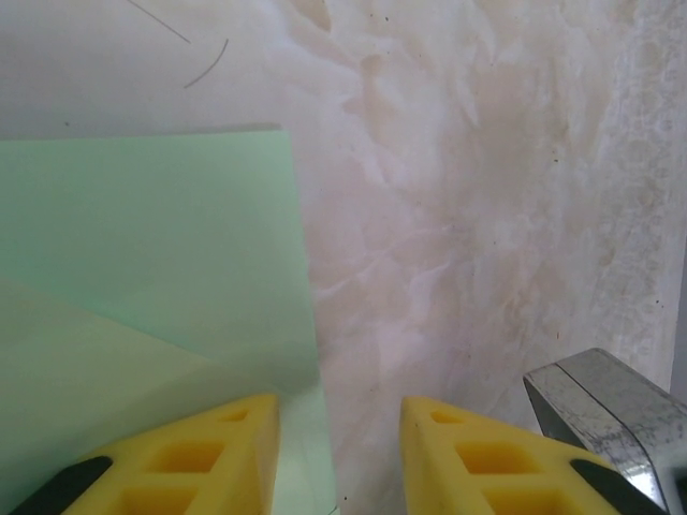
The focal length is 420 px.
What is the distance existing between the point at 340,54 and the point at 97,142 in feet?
0.195

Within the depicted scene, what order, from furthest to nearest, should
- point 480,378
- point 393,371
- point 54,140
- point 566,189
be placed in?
point 566,189, point 480,378, point 393,371, point 54,140

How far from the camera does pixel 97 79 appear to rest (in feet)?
0.217

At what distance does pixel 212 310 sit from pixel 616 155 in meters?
0.272

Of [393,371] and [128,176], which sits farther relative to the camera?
[393,371]

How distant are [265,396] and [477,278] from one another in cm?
9.7

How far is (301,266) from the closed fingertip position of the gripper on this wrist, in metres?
0.035

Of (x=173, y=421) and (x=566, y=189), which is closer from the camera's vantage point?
(x=173, y=421)

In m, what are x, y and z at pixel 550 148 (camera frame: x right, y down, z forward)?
(0.096, -0.051, 0.188)

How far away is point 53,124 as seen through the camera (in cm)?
6.3

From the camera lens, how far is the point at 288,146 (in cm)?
9.2

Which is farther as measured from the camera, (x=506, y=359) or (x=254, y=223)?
(x=506, y=359)

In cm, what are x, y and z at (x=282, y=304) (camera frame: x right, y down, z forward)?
(-1.2, 1.0, 9.6)

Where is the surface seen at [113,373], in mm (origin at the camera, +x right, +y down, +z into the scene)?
(-39, 20, 73)

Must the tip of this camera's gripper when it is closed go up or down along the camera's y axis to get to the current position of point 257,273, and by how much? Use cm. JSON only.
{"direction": "up", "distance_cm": 3.2}

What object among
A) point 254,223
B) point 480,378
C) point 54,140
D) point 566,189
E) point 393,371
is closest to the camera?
point 54,140

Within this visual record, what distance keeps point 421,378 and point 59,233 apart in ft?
0.360

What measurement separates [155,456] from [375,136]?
87 mm

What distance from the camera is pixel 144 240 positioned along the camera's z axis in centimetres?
7.4

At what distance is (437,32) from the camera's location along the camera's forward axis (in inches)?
4.89

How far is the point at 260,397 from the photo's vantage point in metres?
0.088

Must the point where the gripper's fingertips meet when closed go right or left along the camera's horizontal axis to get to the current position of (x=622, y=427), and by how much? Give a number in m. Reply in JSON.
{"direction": "right", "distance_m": 0.055}

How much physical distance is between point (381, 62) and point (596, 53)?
0.171 m

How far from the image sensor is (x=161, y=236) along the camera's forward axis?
0.076 meters

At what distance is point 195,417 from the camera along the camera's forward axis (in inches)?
3.08

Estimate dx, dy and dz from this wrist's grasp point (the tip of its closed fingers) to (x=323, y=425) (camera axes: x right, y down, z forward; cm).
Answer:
(-0.4, 0.8, 1.5)

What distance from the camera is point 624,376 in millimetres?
95
